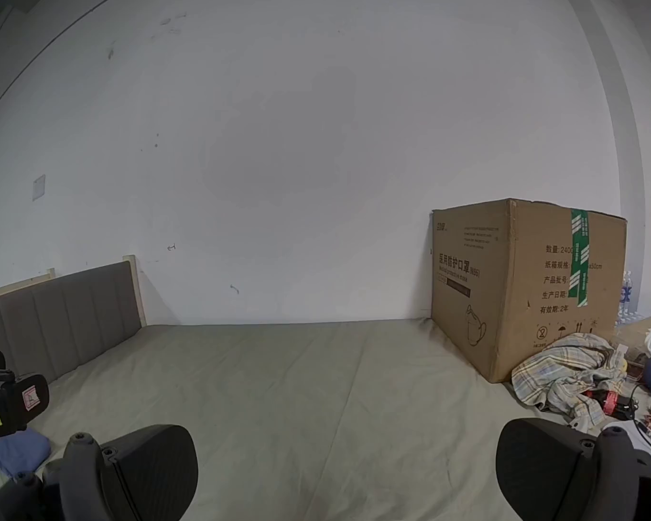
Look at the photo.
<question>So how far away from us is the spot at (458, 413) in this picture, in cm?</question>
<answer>49.7 centimeters</answer>
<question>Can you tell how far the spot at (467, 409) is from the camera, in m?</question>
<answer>0.507 meters</answer>
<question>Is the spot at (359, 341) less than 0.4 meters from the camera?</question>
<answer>nope</answer>
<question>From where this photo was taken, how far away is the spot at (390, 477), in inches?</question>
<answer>13.9 inches</answer>
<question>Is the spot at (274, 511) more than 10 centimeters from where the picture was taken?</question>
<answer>yep</answer>
